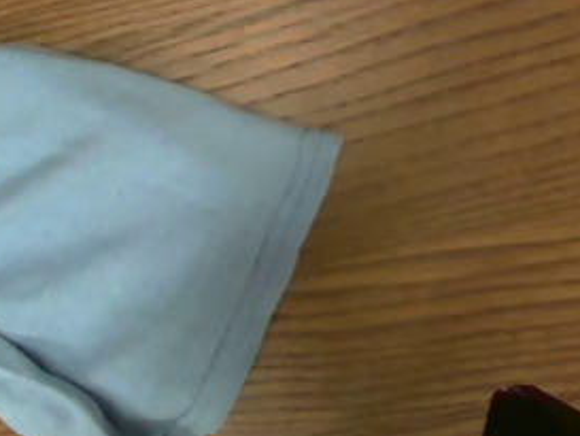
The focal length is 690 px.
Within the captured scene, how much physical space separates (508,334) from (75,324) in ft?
0.625

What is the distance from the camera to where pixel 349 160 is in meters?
0.309

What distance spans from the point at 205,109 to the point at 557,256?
6.38 inches

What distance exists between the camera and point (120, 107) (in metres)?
0.304

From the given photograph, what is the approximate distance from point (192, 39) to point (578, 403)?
0.746ft

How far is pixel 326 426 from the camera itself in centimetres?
32.0

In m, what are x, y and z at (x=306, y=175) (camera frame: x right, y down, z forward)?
(0.006, -0.019, 0.309)

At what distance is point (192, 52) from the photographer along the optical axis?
303mm

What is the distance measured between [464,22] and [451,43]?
0.034 ft

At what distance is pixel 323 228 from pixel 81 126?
0.389 ft

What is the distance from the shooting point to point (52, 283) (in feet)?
1.019

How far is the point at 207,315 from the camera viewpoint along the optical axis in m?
0.314

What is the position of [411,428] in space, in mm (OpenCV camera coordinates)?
(51, 91, 321)

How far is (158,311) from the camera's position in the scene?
1.028 feet

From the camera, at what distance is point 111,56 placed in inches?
11.89

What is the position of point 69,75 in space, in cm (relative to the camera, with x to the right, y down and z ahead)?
(-10.1, -6.5, 30.0)

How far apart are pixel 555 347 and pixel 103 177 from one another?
0.685ft

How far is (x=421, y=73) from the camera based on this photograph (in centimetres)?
30.6
